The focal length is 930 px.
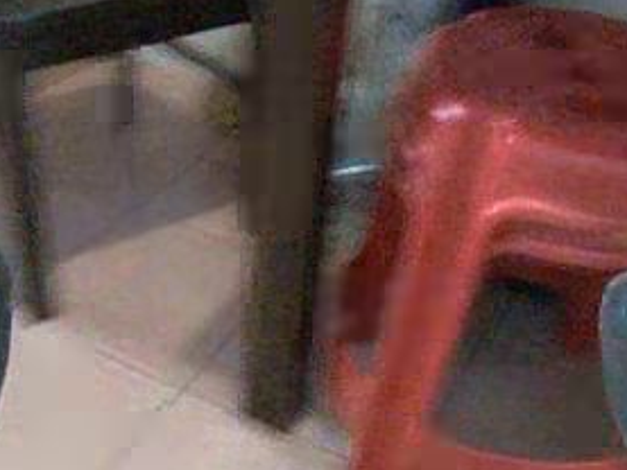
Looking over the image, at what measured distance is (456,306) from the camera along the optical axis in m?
0.819

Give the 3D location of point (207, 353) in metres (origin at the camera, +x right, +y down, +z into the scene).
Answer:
(-0.133, 0.149, 1.159)

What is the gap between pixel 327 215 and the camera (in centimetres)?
91.0

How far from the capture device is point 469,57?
852 mm

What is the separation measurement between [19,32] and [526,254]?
1.838 feet

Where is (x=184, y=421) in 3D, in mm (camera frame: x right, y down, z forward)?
(-149, 217, 1068)

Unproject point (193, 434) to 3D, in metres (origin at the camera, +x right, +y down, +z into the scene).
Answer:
(-0.137, 0.230, 1.054)

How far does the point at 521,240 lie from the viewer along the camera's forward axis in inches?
30.35

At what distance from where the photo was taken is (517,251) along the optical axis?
2.562 ft

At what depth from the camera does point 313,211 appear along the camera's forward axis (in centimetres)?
88.3

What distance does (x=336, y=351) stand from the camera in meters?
1.007

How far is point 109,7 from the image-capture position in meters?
0.993

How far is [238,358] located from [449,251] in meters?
0.431

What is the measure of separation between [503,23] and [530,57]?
0.069 metres

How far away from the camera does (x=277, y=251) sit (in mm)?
916
